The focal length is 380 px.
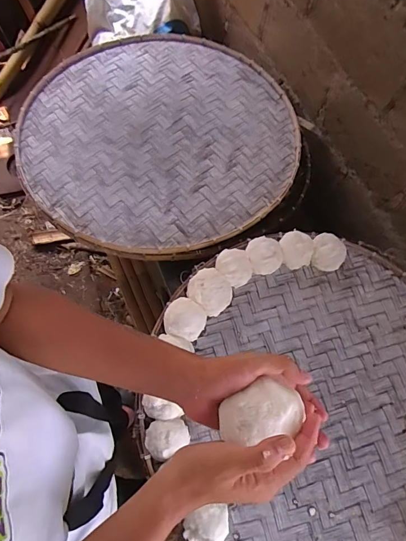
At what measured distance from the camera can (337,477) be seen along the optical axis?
2.429 ft

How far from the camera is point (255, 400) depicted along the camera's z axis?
37.7cm

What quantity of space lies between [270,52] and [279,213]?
0.52 meters

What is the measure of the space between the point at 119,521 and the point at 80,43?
1.60 m

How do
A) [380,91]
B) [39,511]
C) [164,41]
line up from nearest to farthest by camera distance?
[39,511], [380,91], [164,41]

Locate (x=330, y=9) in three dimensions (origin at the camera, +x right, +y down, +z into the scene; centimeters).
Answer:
(28.7, -58.9, 89.0)

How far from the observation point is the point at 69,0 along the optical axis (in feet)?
4.53

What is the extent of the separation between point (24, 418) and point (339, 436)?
0.65 m

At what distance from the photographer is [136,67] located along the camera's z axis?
105.8cm

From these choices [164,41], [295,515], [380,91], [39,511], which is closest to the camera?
[39,511]

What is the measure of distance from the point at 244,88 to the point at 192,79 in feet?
0.48

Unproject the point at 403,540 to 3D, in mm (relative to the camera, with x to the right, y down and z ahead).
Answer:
(367, 497, 715)

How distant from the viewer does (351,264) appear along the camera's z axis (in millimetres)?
912

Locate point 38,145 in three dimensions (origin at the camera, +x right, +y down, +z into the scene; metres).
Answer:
(-0.403, -0.305, 0.926)

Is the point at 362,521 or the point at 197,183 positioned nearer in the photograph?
the point at 362,521

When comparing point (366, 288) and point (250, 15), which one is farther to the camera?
point (250, 15)

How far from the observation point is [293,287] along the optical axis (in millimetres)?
873

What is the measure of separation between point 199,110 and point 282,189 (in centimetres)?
30.8

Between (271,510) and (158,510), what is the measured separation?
45.3 cm

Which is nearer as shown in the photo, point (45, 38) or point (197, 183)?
point (197, 183)

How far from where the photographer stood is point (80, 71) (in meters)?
1.04

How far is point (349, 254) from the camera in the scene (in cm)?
91.7

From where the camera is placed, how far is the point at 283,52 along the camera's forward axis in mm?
1082
